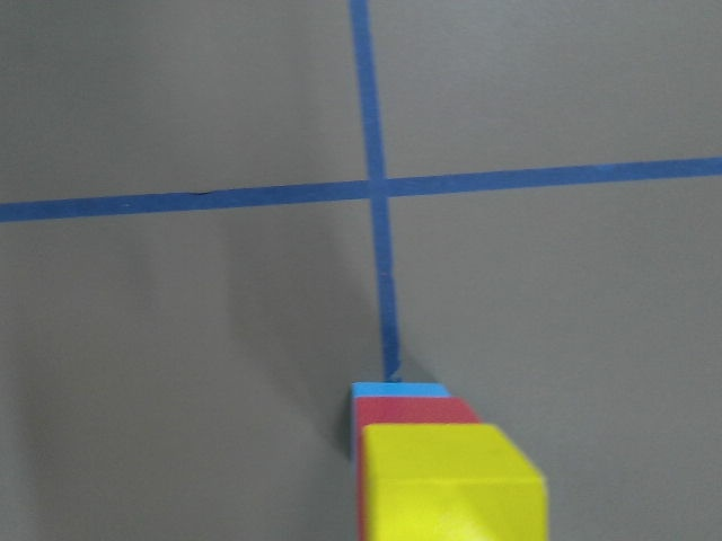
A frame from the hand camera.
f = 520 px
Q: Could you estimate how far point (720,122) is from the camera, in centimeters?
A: 29.5 cm
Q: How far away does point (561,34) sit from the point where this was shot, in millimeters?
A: 289 mm
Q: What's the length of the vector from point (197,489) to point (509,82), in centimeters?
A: 28.8 cm
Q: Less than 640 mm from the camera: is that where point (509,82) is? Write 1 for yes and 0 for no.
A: 1
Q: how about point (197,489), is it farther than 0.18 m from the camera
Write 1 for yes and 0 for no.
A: 1
